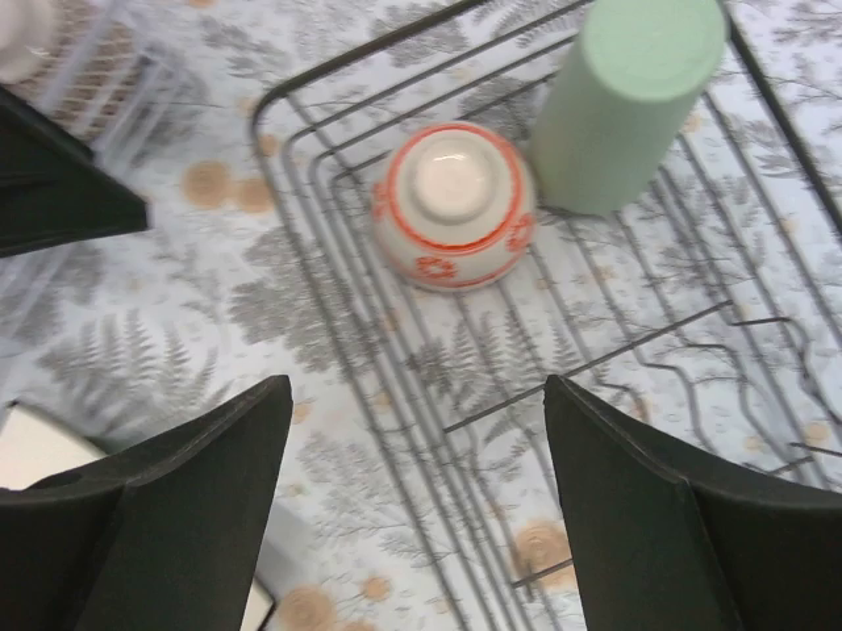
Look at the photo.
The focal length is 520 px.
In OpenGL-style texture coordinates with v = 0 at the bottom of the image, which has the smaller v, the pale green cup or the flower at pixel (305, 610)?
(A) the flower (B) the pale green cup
(A)
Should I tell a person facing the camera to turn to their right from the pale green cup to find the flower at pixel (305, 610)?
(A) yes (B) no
(A)
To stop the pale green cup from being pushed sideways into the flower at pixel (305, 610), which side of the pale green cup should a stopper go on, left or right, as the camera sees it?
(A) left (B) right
(A)
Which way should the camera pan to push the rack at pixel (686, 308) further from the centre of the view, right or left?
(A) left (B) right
(A)
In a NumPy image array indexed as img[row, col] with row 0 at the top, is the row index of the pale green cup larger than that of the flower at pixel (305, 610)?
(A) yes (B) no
(B)
